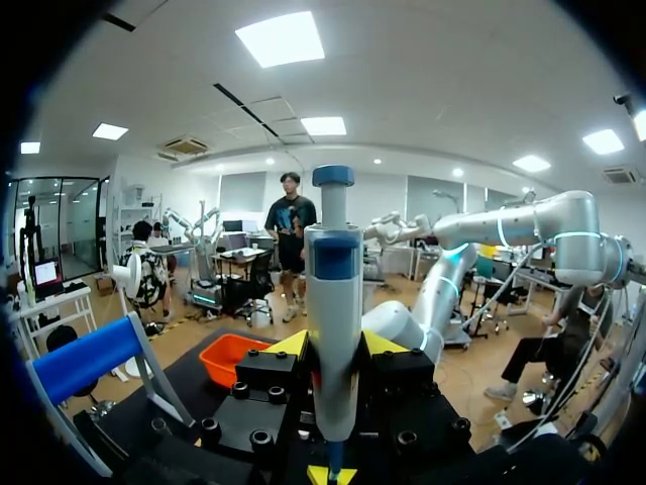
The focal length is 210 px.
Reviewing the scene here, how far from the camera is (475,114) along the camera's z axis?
1685mm

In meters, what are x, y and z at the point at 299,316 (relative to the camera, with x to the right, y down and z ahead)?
(-0.425, 0.801, 2.596)

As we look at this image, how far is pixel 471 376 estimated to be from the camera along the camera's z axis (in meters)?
1.36

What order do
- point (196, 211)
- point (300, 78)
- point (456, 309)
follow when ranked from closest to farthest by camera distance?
1. point (300, 78)
2. point (456, 309)
3. point (196, 211)

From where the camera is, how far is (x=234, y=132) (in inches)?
110.63

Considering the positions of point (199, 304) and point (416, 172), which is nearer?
point (199, 304)

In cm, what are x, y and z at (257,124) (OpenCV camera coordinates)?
(-110.5, -188.5, 260.5)

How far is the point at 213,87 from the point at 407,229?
7.968ft

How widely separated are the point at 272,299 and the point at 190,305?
1242 mm

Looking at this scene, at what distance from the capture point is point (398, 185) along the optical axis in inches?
190.81

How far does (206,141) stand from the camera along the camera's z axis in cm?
298.4

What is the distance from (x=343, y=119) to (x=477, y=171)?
292.8cm

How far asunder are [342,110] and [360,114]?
9.75 inches

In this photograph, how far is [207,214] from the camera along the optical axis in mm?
2808

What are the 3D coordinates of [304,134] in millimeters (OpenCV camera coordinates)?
(-472, -1937, 3118)

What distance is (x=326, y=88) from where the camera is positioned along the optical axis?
1758mm

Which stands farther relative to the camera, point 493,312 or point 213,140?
point 213,140

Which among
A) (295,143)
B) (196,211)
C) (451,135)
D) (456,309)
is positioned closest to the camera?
(456,309)

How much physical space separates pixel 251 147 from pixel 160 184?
246.9 cm

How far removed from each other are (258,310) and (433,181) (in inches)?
188.44

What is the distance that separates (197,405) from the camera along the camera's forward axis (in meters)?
0.34

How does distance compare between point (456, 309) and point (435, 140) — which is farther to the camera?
point (435, 140)

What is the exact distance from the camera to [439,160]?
3.32 m
